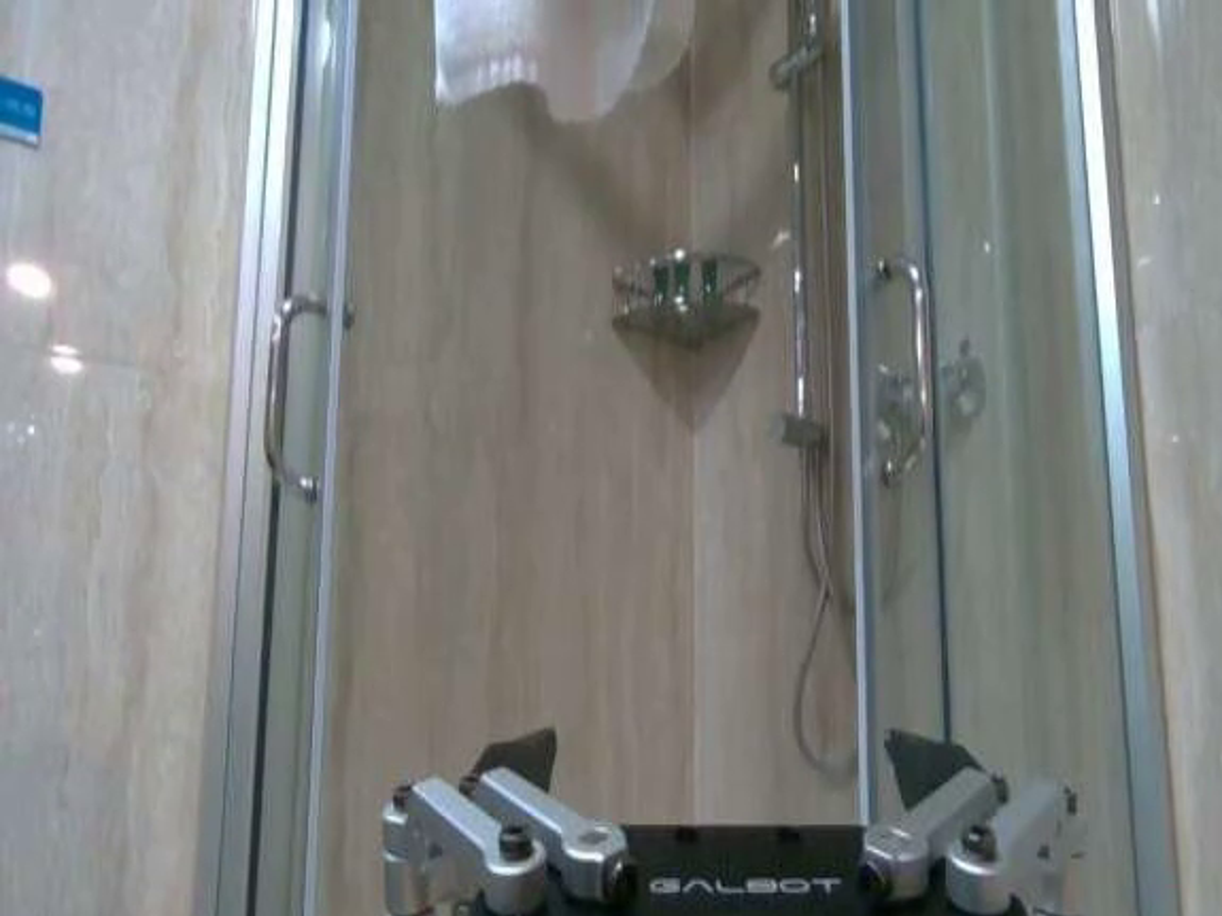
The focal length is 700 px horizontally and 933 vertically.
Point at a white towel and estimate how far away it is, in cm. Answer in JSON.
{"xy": [587, 52], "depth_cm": 58.5}
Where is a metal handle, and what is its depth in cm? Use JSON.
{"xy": [294, 307], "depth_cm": 70.3}
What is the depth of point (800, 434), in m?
1.24
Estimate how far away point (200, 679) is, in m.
1.01
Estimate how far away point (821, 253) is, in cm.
128.5
